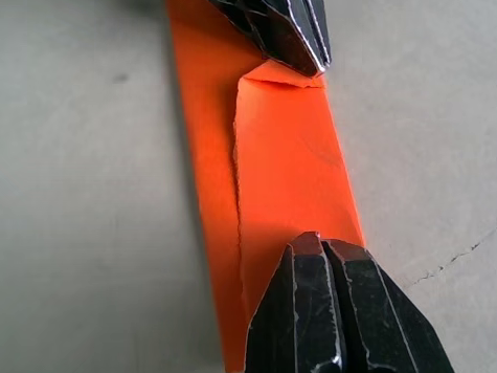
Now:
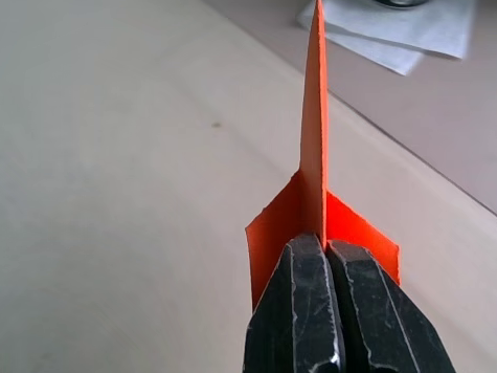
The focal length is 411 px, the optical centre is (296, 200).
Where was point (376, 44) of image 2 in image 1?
out of view
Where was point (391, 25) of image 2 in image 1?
out of view
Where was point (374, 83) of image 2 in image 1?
out of view
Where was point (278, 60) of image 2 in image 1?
out of view
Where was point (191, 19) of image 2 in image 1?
out of view
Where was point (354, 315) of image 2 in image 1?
on the gripper
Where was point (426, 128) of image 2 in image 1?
out of view
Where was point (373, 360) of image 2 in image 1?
on the gripper
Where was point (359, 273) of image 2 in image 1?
on the gripper
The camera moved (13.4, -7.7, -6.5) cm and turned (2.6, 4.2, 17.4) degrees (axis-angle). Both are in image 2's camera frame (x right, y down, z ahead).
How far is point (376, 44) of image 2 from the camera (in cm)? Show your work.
Same point in image 1: out of view, so can't triangulate
Depth ~ 26.5 cm
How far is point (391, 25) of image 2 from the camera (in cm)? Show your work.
Same point in image 1: out of view, so can't triangulate
Depth ~ 27.1 cm
